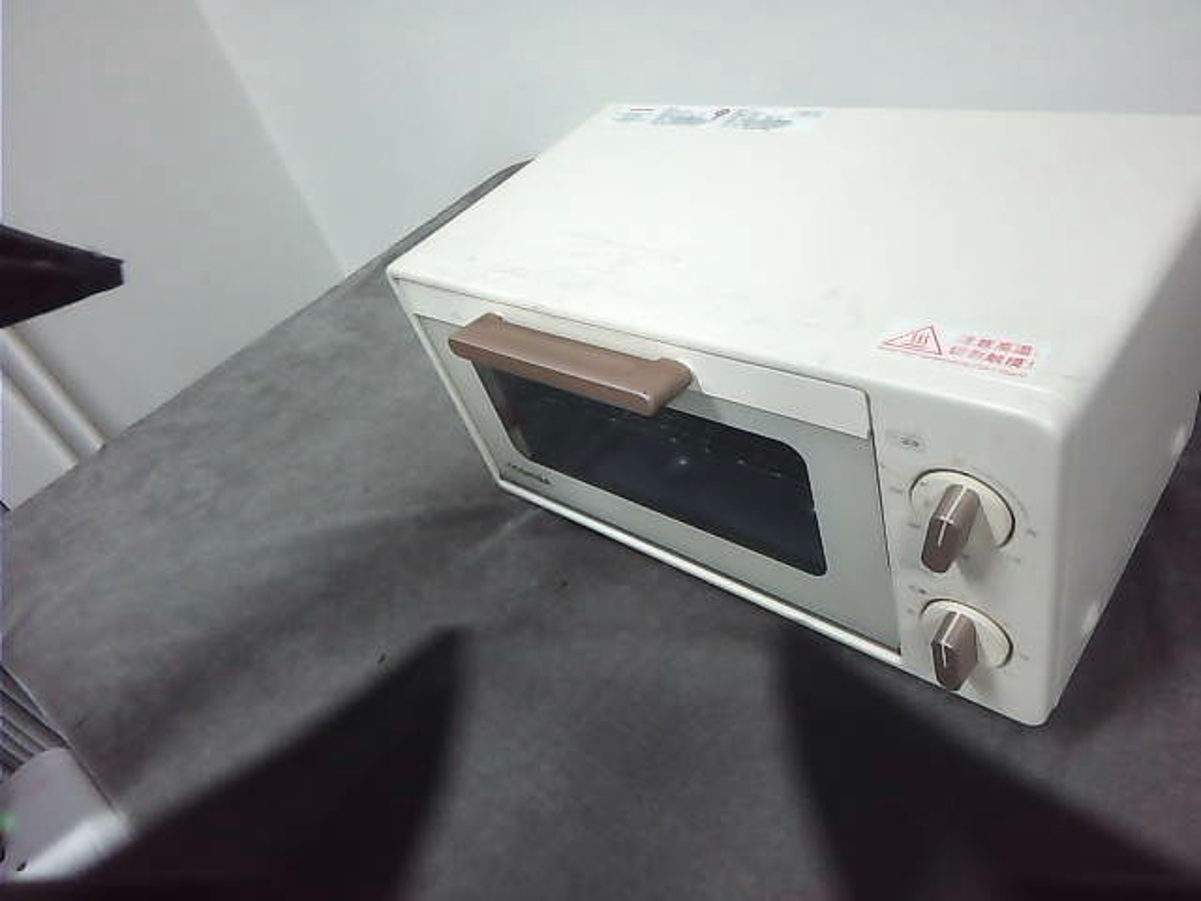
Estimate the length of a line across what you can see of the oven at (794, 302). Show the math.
Physical size: about 27.5 cm
Opposite edges: (788, 619), (799, 110)
Size in pixels = sqrt((799 - 788)^2 + (619 - 110)^2) = 509 px
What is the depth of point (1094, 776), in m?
0.37
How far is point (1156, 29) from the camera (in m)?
0.58
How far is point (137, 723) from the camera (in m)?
0.55
